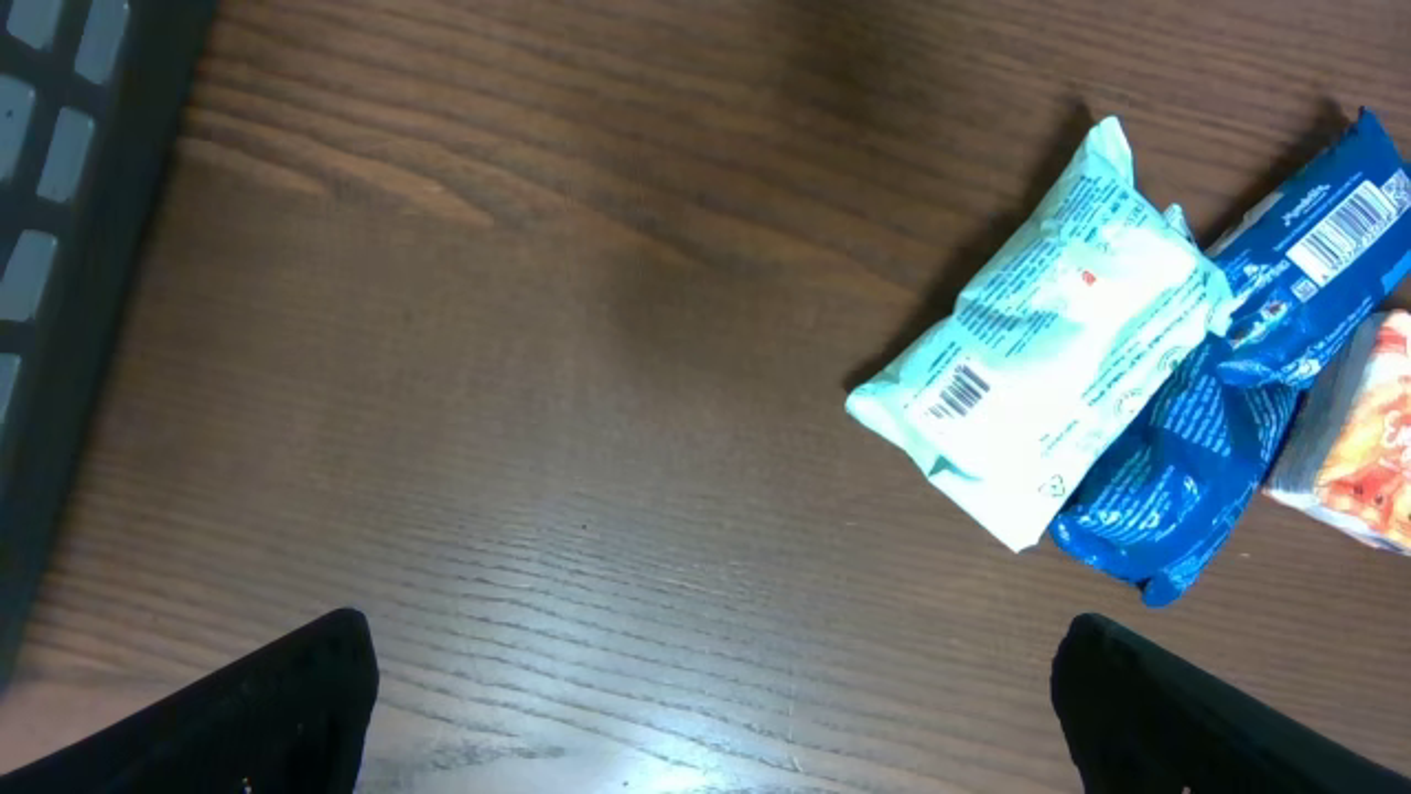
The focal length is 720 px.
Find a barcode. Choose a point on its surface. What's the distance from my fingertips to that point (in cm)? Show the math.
Where the fingertips would meet: at (704, 651), depth ≈ 9.5 cm
Barcode: at (962, 393), depth ≈ 24.0 cm
Ahead = object depth - fingertip depth = 24.0 - 9.5 = 14.5 cm
Right of the fingertips ≈ 8.5 cm
Down from the fingertips ≈ -3.5 cm
Distance = sqrt(ahead^2 + right^2 + down^2) = sqrt(14.5^2 + 8.5^2 + (-3.5)^2) = 17.2 cm
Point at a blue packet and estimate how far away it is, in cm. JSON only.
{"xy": [1315, 261], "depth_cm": 23.9}
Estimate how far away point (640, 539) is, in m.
0.262
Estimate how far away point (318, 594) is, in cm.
25.6
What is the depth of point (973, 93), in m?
0.267
